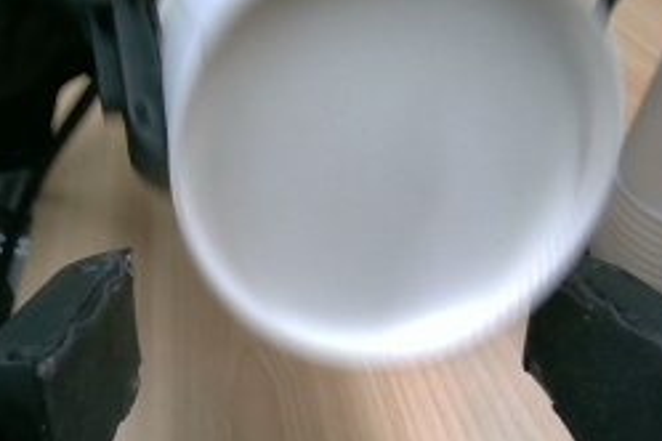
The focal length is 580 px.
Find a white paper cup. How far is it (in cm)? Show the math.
Pixel: (392, 70)
Edge pixels: (171, 150), (618, 150)
Size in the image = 618 - 171 = 447 px
True size ≈ 7.1 cm
Distance from the camera = focal length × true size / size in the image = 580 × 7.1 / 447 = 9.2 cm
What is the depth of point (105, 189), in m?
0.381
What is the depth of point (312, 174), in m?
0.092
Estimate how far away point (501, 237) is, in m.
0.095
